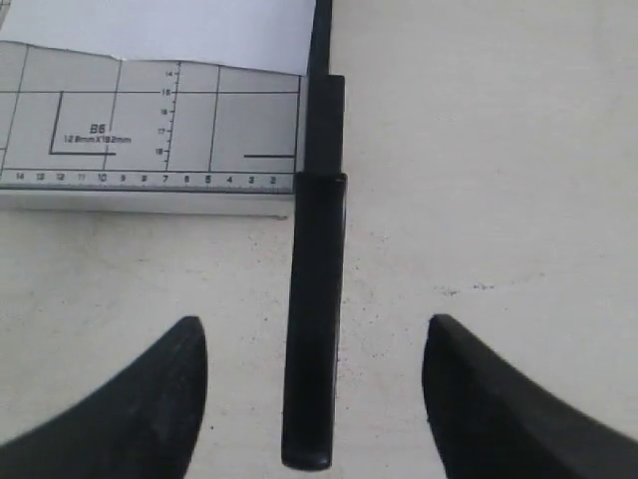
the paper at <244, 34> distance along gripper axis: 16 cm
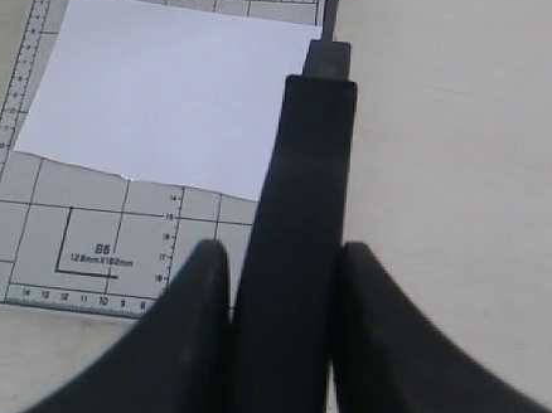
the paper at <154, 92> distance along gripper axis: 23 cm
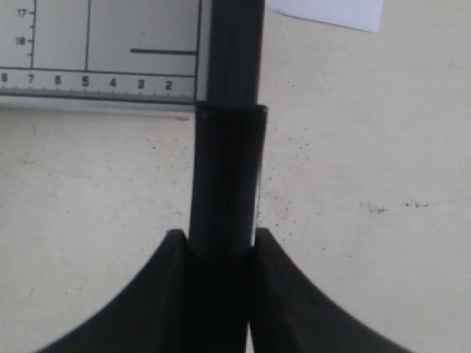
the white paper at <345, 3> distance along gripper axis: 7 cm
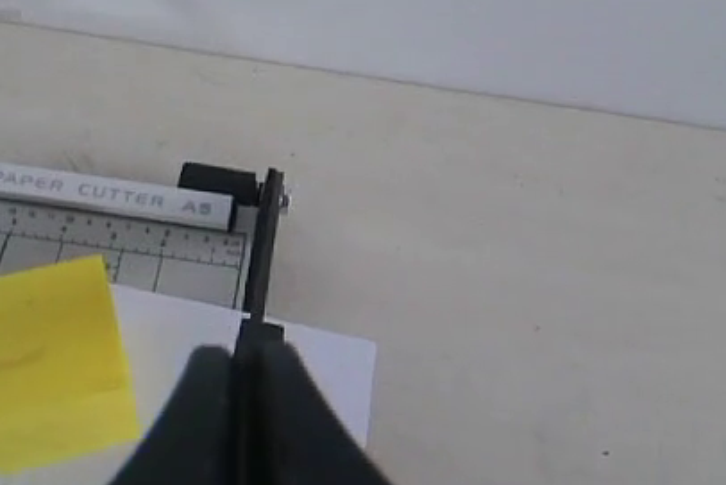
the white paper at <161, 326> distance along gripper axis: 26 cm
